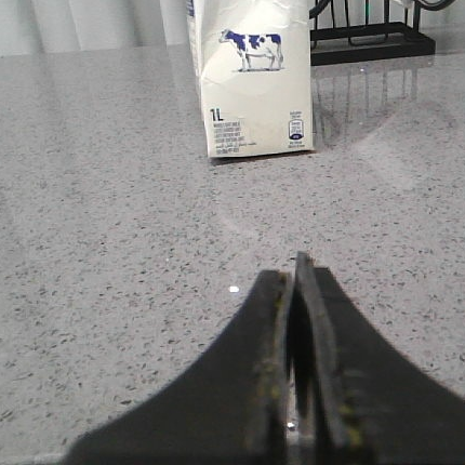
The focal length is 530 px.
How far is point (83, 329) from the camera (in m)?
0.223
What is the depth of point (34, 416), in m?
0.184
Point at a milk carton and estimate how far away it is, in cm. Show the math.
Location: (248, 5)
Opposite edges: (192, 52), (308, 48)
Span in the image = √((308 - 192)² + (52 - 48)²) = 116 px
Real span ≈ 7.2 cm
Depth = focal length × real span / span in the image = 530 × 7.2 / 116 = 32.9 cm
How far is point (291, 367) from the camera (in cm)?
10.4
